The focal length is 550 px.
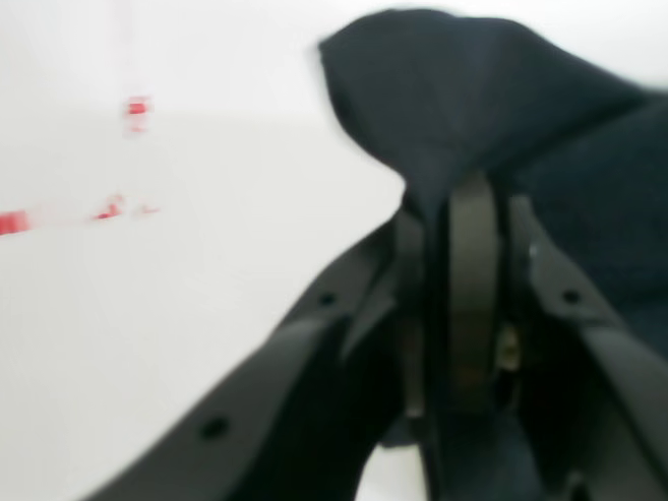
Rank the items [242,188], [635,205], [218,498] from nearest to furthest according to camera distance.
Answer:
[218,498] → [635,205] → [242,188]

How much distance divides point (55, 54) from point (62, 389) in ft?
0.43

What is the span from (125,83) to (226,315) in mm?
100

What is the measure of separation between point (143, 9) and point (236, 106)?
0.186 ft

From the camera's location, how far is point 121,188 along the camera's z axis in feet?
0.77

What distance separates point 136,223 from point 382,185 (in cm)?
9.5

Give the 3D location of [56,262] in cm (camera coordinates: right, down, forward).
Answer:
(-10.2, 0.5, 23.9)

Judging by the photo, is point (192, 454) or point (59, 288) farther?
point (59, 288)

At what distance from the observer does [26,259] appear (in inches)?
9.55

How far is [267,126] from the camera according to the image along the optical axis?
0.716ft

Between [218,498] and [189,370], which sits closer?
[218,498]

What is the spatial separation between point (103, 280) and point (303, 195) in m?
0.08

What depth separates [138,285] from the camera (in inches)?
8.99

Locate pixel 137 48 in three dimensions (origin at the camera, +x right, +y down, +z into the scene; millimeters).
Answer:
(-74, -79, 237)

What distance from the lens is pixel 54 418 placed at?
0.23 meters

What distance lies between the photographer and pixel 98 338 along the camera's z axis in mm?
231

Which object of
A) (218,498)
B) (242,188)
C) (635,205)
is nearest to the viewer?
(218,498)

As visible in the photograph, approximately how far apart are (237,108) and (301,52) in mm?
32

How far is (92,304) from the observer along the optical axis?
233 mm

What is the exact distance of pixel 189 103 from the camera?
0.749ft

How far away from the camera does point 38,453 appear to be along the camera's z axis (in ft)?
0.77

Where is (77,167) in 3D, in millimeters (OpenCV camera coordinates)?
(-96, -32, 240)
